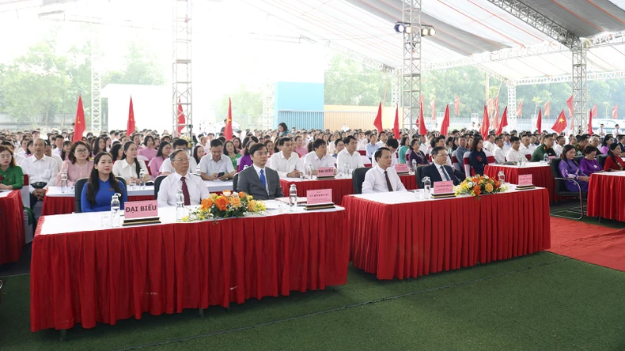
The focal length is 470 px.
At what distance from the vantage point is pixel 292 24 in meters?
19.4

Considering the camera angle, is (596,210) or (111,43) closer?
(596,210)

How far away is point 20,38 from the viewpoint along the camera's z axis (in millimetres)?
25891

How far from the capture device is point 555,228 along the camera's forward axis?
623 cm

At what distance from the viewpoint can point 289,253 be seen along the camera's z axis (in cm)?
359

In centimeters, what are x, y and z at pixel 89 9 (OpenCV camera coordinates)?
(-1338, -996, 2828)

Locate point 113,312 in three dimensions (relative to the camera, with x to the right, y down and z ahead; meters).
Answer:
(-1.29, 0.89, 3.05)

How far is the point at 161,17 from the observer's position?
27.6 meters

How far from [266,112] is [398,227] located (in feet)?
65.8

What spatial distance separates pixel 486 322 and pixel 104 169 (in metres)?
3.33

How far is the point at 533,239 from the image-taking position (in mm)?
4969

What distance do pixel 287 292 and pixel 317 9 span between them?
13.9m

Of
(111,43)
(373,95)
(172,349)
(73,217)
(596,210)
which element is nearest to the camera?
(172,349)

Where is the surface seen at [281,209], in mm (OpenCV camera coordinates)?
(-248, 273, 3738)

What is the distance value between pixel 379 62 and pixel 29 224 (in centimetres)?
1873

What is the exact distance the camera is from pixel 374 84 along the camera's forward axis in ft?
123

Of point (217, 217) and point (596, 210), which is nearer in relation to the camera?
point (217, 217)

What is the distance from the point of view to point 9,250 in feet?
14.8

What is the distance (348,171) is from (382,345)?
439 cm

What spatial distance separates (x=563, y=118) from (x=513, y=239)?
402 inches

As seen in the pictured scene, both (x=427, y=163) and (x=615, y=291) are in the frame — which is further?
(x=427, y=163)

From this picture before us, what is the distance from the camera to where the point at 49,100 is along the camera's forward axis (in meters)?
26.7

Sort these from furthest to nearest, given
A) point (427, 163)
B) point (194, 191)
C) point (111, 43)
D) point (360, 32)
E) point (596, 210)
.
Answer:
point (111, 43) > point (360, 32) > point (427, 163) > point (596, 210) > point (194, 191)
